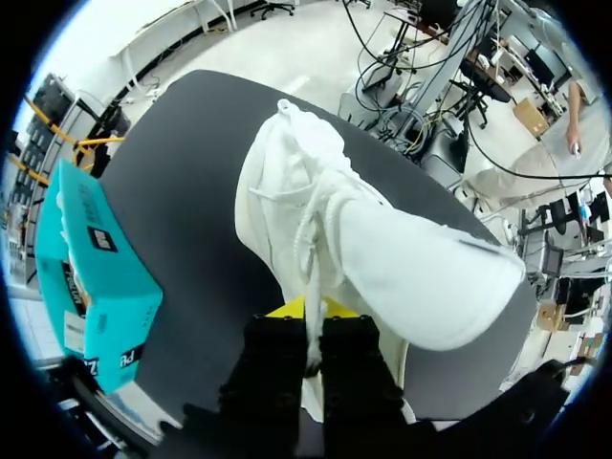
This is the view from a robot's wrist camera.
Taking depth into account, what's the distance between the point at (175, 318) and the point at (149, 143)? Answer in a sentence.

distance from the point at (175, 318) to the point at (149, 143) is roughly 35.7 centimeters

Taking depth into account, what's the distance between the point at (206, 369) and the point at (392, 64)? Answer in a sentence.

distance from the point at (206, 369) to the point at (392, 64) is roughly 134.8 centimeters

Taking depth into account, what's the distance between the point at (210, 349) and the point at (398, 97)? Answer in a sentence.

distance from the point at (210, 349) to the point at (398, 97) is roughly 141.0 centimeters

